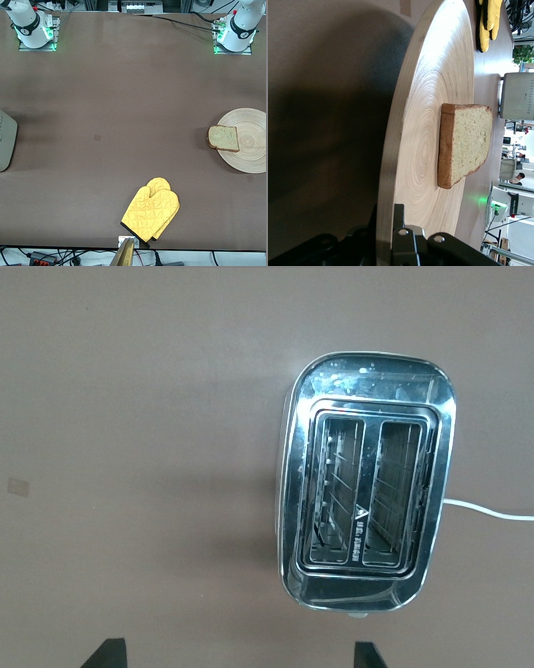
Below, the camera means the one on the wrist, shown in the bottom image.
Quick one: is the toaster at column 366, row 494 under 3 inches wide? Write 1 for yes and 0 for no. 0
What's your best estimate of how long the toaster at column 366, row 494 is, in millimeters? I make the toaster at column 366, row 494 about 250 millimeters.
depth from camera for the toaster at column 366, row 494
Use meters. The toaster at column 366, row 494 sits about 0.366 meters away.
